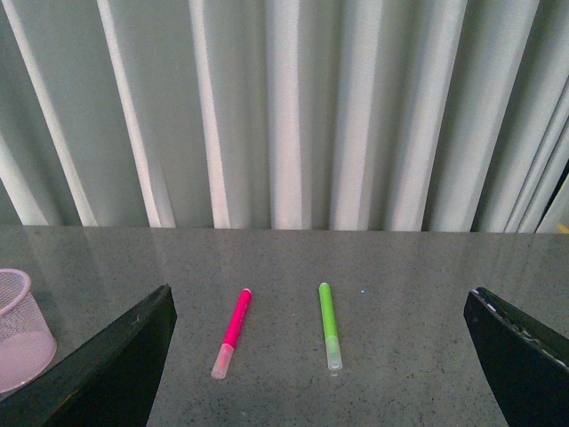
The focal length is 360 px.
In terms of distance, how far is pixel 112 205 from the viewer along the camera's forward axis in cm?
67.8

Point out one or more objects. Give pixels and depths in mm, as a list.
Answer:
- pink pen (235, 325): 438 mm

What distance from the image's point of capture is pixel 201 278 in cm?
53.9

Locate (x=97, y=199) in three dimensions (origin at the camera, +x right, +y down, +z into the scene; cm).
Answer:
(-34.9, -3.4, 65.5)

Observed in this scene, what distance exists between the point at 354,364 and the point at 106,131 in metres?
0.54

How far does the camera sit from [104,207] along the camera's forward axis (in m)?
0.67

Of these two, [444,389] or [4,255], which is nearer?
[444,389]

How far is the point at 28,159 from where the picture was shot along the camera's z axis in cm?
62.4

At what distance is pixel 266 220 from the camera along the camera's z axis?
70.5cm

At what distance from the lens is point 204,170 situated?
2.115 ft

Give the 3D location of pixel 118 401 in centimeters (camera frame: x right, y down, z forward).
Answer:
(-3.5, 3.9, 7.5)

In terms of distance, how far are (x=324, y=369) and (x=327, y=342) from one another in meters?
0.03

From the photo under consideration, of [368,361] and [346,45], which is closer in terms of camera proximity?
[368,361]

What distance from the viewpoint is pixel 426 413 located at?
0.35 m

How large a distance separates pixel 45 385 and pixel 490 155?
2.106ft

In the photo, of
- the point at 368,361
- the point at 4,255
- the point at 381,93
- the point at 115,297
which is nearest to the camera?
the point at 368,361

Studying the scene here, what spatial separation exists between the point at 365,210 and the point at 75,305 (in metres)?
0.49

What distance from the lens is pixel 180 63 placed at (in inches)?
21.76
